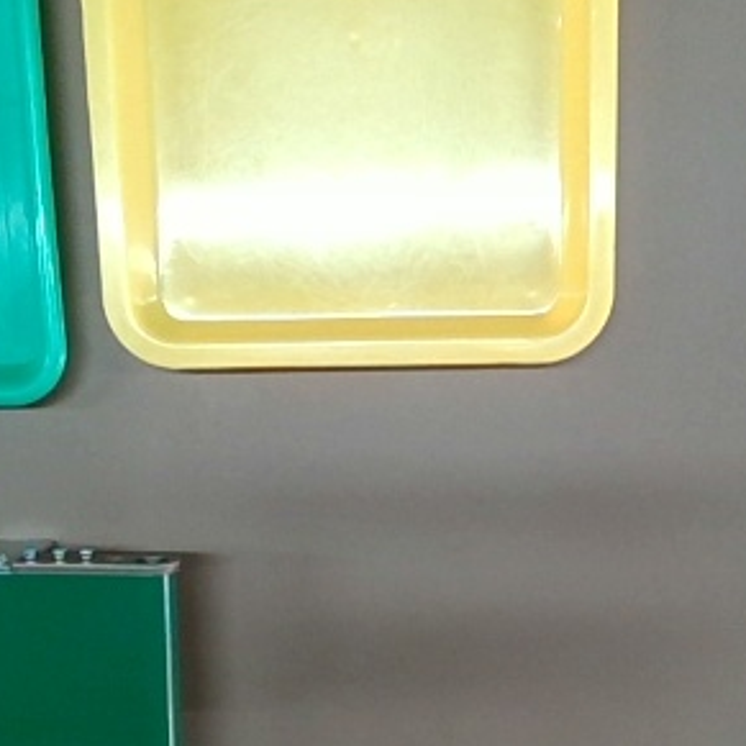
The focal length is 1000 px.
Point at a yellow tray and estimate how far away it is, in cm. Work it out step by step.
Pixel: (355, 88)
Opposite edges: (93, 132), (613, 132)
Size in the image = 613 - 93 = 520 px
Physical size ~ 26.3 cm
Distance = focal length * physical size / size in the image = 1000 * 26.3 / 520 = 50.6 cm
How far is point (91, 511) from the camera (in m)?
0.563
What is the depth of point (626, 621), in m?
0.572
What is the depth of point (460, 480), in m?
0.558
